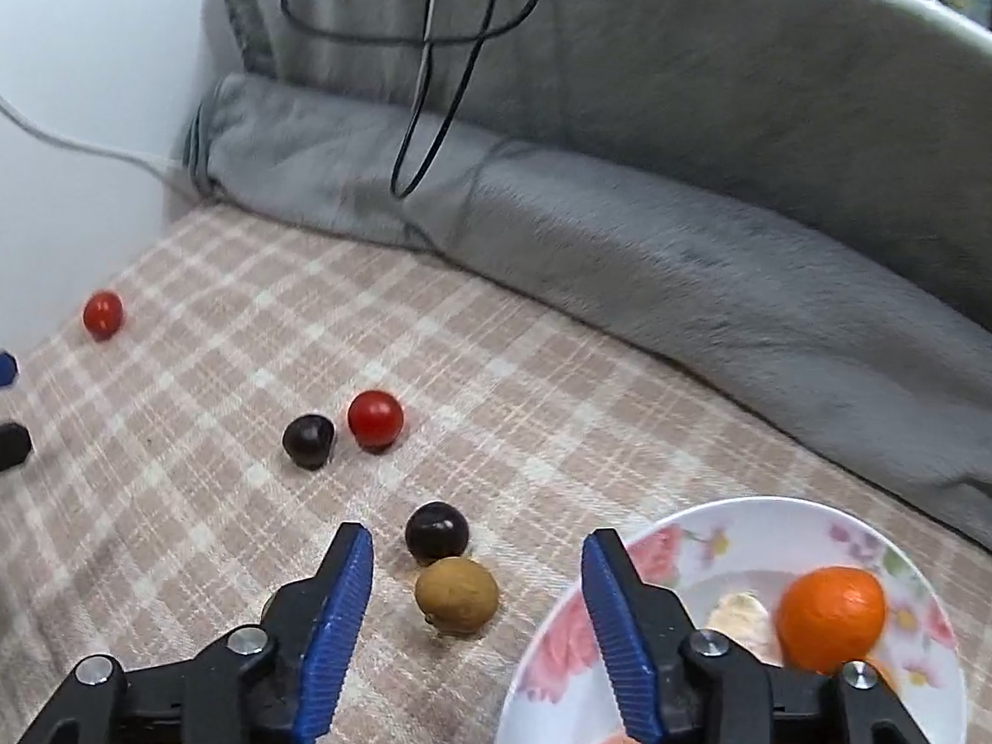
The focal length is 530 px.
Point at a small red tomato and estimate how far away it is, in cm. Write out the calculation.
Position in the image: (373, 414)
Endpoints: (375, 390), (375, 449)
Span in pixels = 449 − 390 = 59 px
Physical span ≈ 2.6 cm
Distance = focal length × physical span / span in pixels = 530 × 2.6 / 59 = 23.4 cm
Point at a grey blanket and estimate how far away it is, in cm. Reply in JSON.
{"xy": [782, 89], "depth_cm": 17.2}
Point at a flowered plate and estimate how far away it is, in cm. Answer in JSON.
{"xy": [710, 551], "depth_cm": 17.3}
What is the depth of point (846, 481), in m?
0.21
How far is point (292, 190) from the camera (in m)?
0.35
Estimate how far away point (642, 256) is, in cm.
23.1
